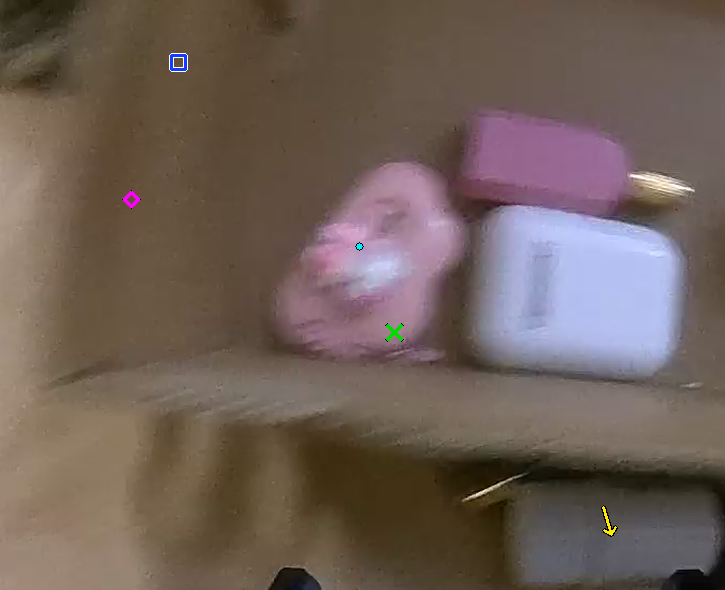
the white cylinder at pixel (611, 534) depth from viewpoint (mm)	134
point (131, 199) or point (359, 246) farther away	point (359, 246)
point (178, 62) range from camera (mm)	112
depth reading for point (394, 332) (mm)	165
